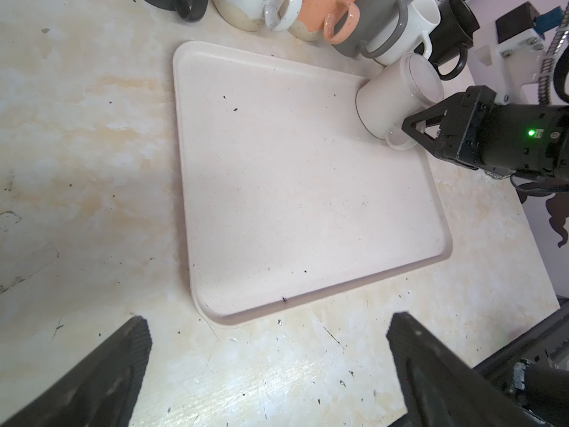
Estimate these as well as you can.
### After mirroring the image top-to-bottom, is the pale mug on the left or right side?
Right

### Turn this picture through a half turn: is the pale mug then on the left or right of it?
Left

